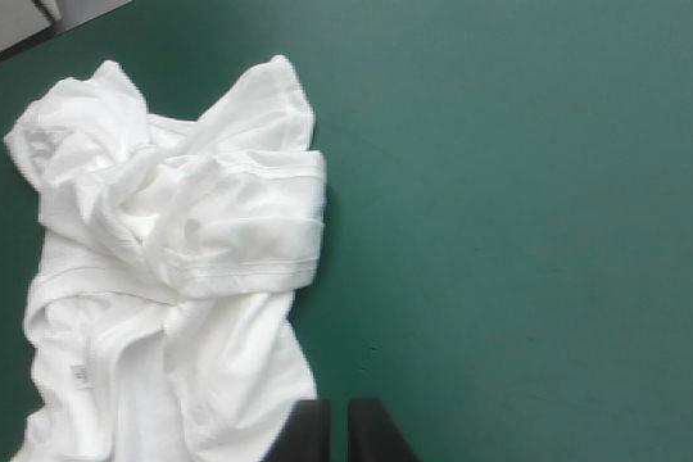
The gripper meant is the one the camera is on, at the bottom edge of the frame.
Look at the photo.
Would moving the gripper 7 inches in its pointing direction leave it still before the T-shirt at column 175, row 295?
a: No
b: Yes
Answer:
b
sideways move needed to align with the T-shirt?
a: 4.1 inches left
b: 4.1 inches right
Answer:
a
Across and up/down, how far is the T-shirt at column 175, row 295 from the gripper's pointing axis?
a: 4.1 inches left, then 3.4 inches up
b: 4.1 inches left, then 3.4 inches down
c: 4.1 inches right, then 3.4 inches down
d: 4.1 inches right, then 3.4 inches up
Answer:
b
